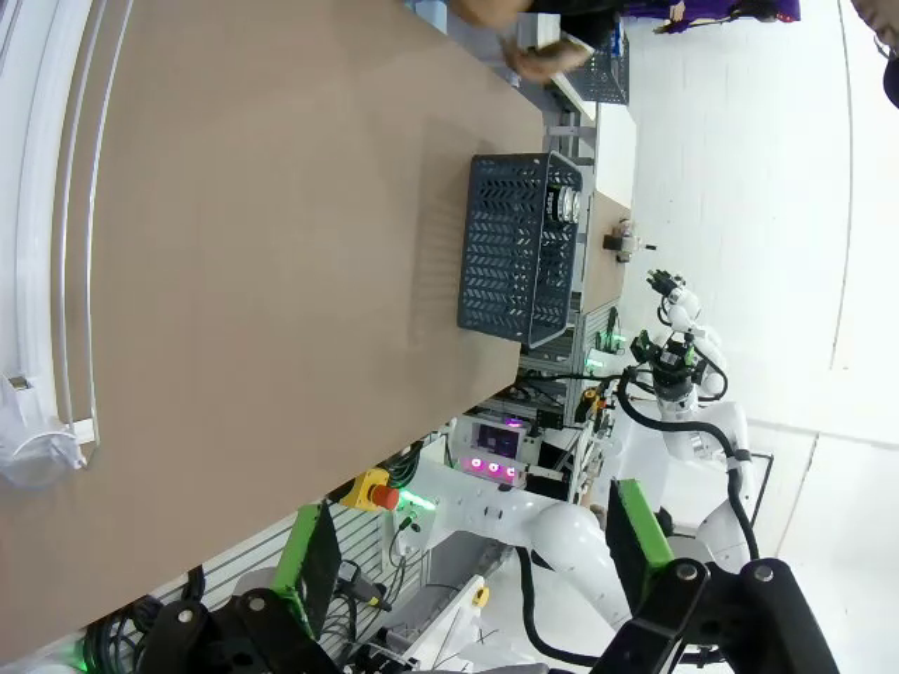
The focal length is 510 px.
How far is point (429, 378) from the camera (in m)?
0.765
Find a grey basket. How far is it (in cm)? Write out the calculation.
Pixel: (520, 253)
Opposite edges: (512, 339), (528, 155)
Size in the image = √((528 − 512)² + (339 − 155)²) = 185 px
Actual size ≈ 27.7 cm
Depth = focal length × actual size ÷ size in the image = 510 × 27.7 ÷ 185 = 76.4 cm
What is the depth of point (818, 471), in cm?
362.4
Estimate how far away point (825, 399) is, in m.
3.564
